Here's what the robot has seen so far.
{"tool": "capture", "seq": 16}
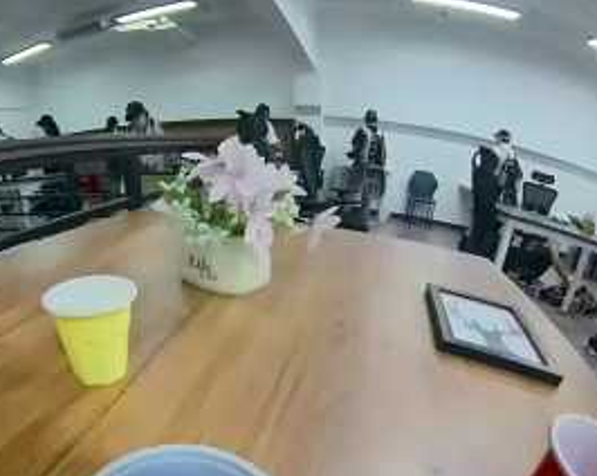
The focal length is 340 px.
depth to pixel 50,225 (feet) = 2.6
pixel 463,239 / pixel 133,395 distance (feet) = 9.8
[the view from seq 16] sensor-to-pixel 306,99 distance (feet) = 18.8
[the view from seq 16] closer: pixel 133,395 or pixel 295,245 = pixel 133,395
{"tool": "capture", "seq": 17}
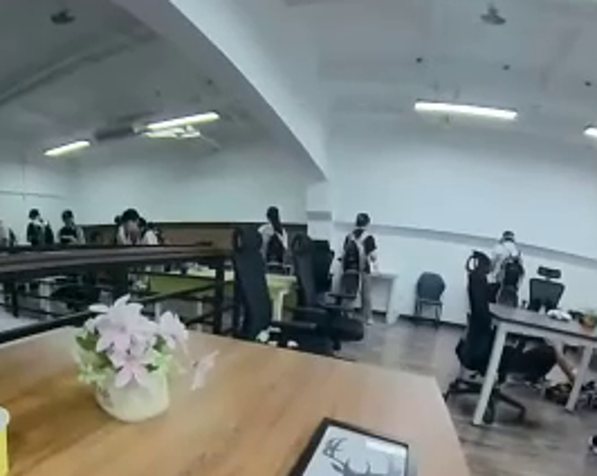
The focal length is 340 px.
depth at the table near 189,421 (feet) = 1.5
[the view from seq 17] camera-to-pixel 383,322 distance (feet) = 18.5
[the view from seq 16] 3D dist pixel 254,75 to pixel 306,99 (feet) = 3.0
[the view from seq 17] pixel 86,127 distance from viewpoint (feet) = 19.0
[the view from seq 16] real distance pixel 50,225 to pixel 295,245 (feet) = 2.2
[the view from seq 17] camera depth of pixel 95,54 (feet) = 12.1
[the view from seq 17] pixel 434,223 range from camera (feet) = 18.8
